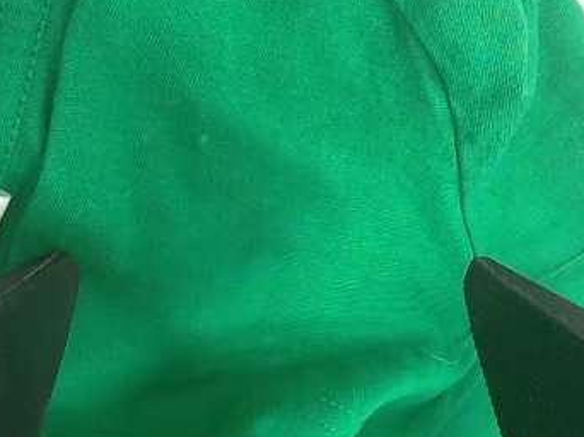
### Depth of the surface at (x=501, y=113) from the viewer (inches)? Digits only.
7.1

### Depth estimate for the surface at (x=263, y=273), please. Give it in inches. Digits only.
6.8

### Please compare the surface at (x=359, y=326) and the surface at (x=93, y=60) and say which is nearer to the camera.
surface at (x=93, y=60)

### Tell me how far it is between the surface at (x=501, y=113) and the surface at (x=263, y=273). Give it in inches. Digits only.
3.0

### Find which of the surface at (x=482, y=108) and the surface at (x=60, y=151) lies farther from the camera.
surface at (x=482, y=108)

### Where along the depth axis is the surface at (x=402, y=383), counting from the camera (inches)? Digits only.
8.2

